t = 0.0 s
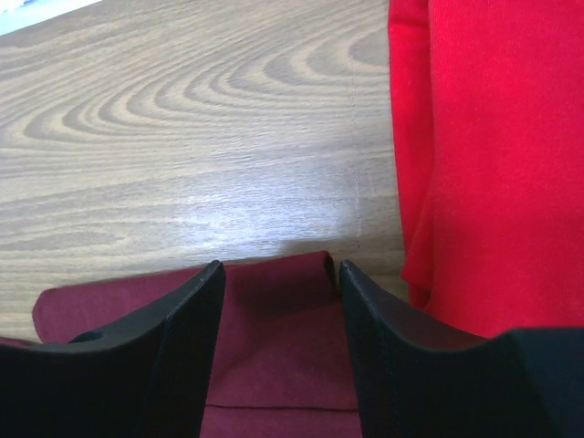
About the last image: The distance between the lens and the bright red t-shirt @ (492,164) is 0.113 m.
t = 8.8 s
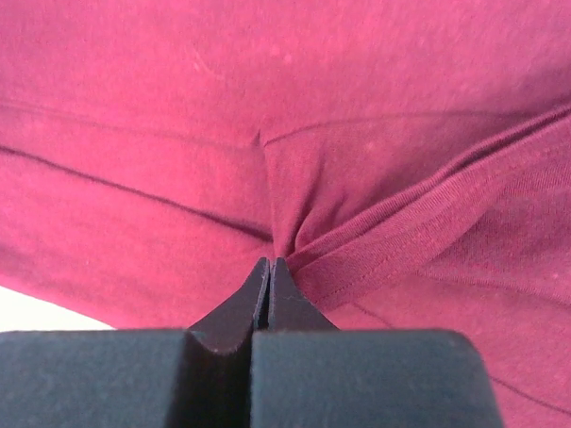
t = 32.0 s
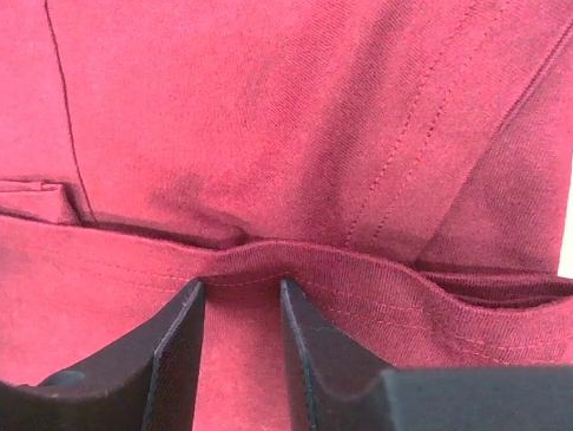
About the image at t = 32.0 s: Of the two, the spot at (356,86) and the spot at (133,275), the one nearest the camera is the spot at (356,86).
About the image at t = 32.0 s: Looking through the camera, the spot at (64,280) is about 0.184 m away.
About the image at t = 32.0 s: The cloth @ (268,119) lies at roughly 0.143 m from the camera.
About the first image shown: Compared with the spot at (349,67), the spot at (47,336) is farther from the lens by 0.057 m.
